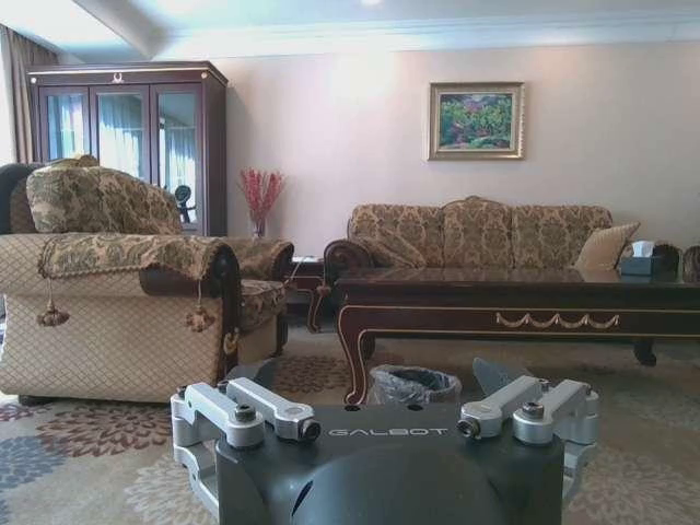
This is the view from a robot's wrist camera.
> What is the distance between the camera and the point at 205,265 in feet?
The depth is 4.6 feet.
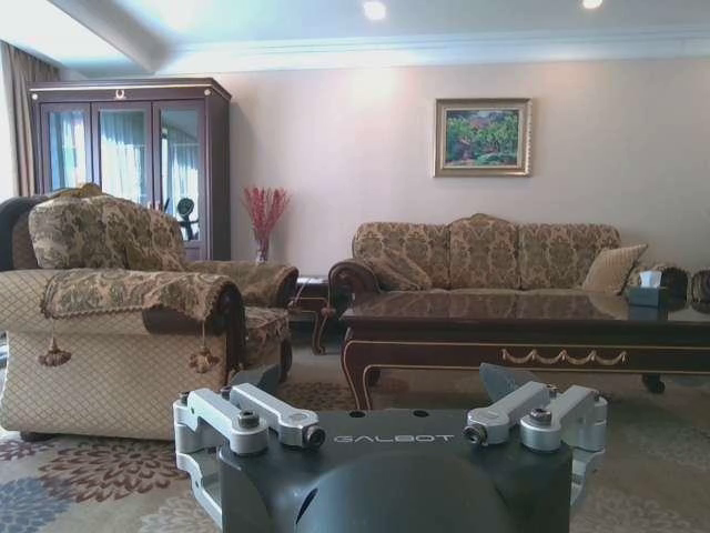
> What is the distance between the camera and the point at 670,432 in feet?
The depth is 5.8 feet.
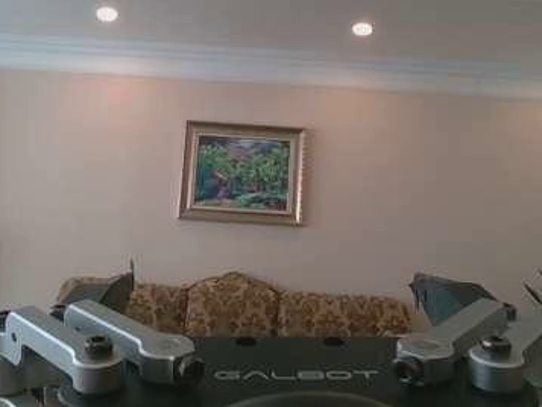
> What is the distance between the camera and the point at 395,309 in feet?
The depth is 11.3 feet.
